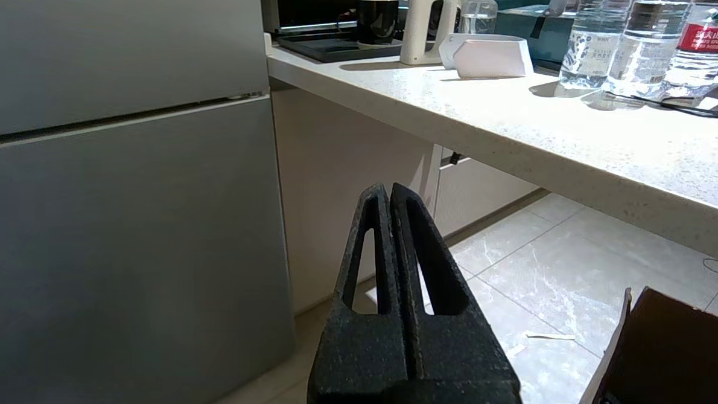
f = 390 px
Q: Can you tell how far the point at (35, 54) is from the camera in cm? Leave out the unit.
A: 53.7
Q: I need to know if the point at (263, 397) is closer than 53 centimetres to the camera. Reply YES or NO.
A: NO.
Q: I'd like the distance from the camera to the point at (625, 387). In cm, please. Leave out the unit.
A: 91.3
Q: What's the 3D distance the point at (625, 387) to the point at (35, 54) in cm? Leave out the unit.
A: 129.2
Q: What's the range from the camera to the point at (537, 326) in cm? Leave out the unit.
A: 129.5
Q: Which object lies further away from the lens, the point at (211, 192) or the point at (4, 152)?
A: point at (211, 192)
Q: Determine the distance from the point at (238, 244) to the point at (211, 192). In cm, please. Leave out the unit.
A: 14.7
